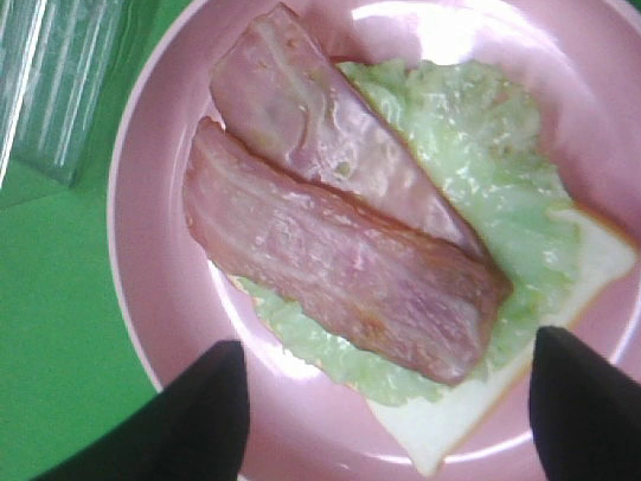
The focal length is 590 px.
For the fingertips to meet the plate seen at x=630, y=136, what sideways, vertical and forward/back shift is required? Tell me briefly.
Roughly 0.077 m right, 0.032 m up and 0.075 m forward.
